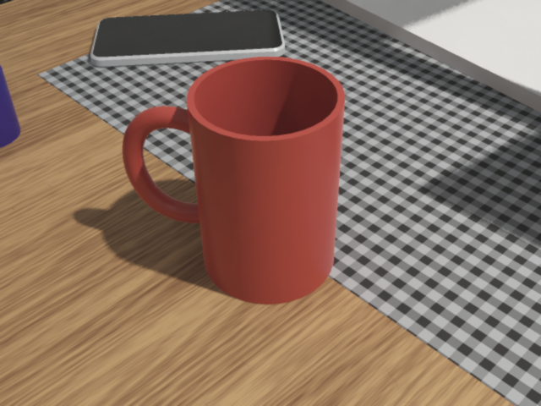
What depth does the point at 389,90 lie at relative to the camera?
0.460 metres

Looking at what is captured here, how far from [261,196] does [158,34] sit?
0.282 m

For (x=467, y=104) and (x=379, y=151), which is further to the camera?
(x=467, y=104)

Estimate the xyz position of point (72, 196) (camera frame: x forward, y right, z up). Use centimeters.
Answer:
(37.9, -11.2, 0.4)

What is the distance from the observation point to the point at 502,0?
543 mm

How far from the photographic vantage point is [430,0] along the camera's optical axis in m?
0.545

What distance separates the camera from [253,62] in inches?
11.91

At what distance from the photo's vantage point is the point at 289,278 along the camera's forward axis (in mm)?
307

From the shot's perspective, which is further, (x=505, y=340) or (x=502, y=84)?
(x=502, y=84)

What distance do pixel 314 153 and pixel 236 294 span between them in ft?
0.289

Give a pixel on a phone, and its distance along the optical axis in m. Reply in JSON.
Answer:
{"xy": [187, 38], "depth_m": 0.505}

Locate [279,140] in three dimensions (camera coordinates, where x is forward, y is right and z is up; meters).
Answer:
(0.255, 0.003, 0.024)

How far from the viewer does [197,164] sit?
28.5 cm

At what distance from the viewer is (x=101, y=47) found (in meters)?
0.496

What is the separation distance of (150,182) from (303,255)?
0.275ft

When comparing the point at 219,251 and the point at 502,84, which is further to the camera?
the point at 502,84

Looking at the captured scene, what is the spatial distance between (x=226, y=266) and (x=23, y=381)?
10.0 centimetres

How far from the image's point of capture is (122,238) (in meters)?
0.352
